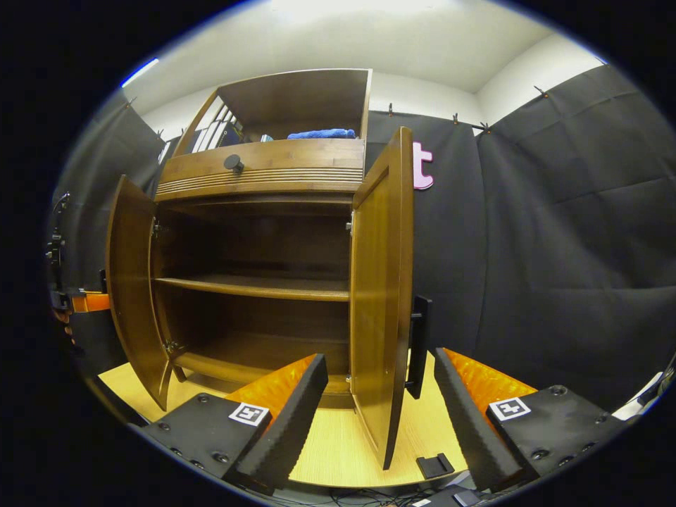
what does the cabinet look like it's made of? brown wood
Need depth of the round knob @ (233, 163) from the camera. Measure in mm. ~412 mm
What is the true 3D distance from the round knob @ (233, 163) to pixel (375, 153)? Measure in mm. ~793 mm
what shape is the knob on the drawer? round
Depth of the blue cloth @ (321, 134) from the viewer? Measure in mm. ~498 mm
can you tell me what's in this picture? a wide fisheye view of a brown cabinet with its two doors open and empty shelves inside, with black and orange gripper fingers in front and dark curtains around it.
